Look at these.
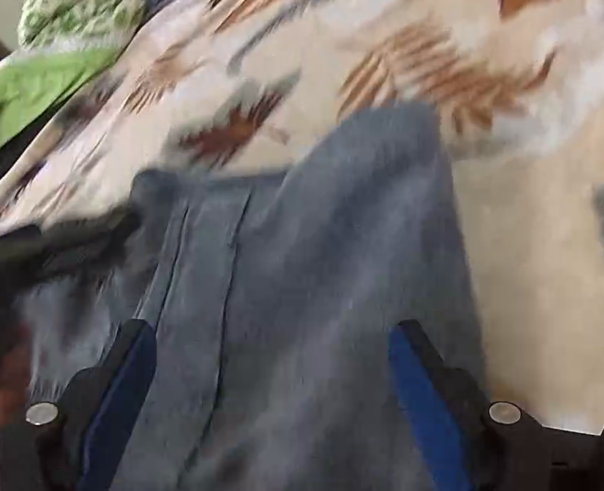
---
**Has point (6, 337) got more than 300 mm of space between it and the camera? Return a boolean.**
False

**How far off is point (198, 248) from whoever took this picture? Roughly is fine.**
Approximately 254 mm.

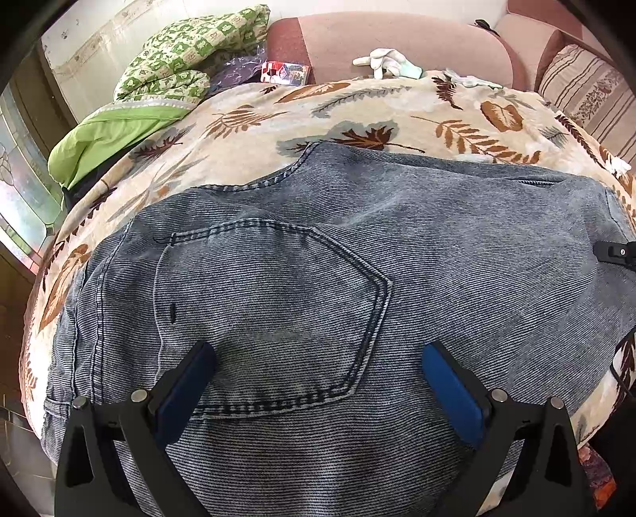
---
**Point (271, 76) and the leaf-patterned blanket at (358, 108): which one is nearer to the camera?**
The leaf-patterned blanket at (358, 108).

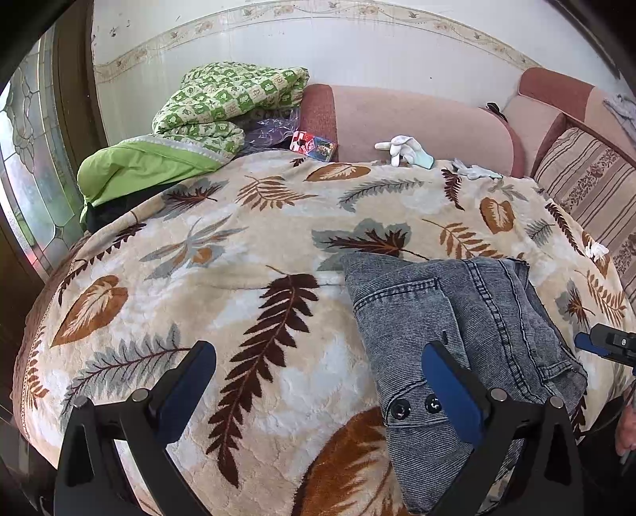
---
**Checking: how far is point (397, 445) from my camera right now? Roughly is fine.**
Approximately 124 mm.

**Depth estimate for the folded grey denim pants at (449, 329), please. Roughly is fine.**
Approximately 168 mm.

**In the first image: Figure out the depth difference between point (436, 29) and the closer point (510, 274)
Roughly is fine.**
Approximately 121 mm.

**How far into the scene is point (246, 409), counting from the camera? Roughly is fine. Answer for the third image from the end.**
Approximately 186 mm.

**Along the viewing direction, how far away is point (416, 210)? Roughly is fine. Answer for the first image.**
Approximately 188 mm.

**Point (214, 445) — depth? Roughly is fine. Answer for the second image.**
Approximately 77 mm.

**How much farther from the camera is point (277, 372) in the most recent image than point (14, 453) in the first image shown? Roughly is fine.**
138 mm.

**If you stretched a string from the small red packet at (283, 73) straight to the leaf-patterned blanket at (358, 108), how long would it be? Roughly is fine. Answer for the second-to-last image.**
Approximately 299 mm.

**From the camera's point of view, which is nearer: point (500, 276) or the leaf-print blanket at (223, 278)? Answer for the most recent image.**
Point (500, 276).

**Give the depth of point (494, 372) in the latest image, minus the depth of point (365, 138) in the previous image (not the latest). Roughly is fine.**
-107 mm.

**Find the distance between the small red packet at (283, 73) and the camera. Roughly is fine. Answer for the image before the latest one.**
Approximately 431 mm.

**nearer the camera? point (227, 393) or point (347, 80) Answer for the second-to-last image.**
Point (227, 393).

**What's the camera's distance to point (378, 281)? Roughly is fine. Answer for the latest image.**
Approximately 213 mm.

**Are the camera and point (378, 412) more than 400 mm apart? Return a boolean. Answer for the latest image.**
False

